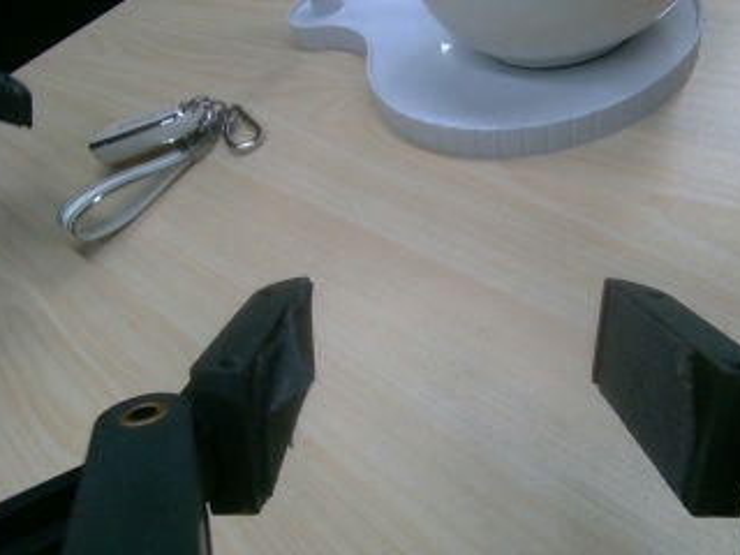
Input: Ignore everything else; how wide is the key fob in centimeters? Just the number.
Output: 2.2
Input: What's the real length of the key fob, longest dimension in centimeters? Just the number.
Output: 6.6
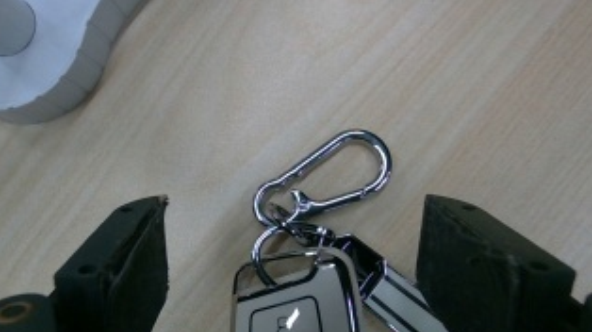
Input: Ignore everything else; how wide is the silver carabiner at (310, 206) in centimeters? Just the number.
Output: 1.8
Input: What's the real length of the silver carabiner at (310, 206), longest dimension in centimeters? Just the number.
Output: 4.8
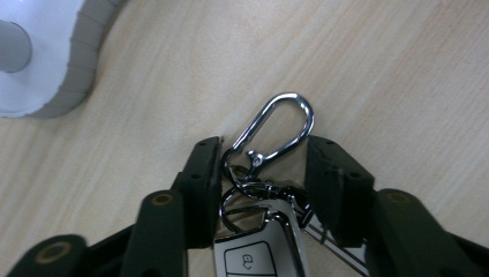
Input: Ignore everything else; how wide is the silver carabiner clip in centimeters? Just the number.
Output: 1.9
Input: What's the real length of the silver carabiner clip, longest dimension in centimeters? Just the number.
Output: 4.6
